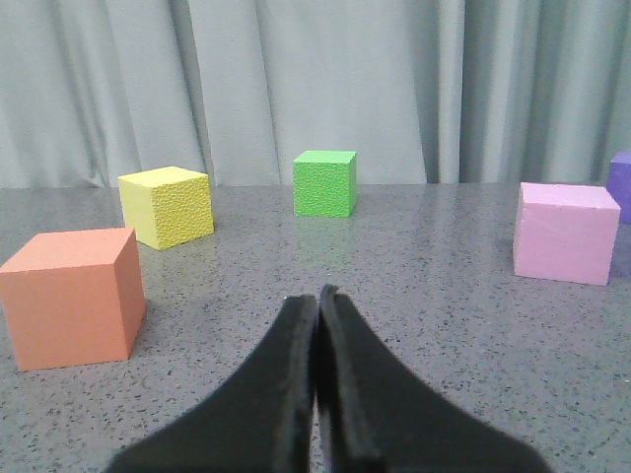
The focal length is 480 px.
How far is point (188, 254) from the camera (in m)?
0.436
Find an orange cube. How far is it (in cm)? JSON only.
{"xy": [71, 288], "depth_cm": 26.7}
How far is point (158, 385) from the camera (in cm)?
26.3
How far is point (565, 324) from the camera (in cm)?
31.0
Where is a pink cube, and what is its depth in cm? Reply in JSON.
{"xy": [566, 226], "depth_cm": 35.2}
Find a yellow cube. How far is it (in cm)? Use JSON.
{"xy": [165, 201], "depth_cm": 43.8}
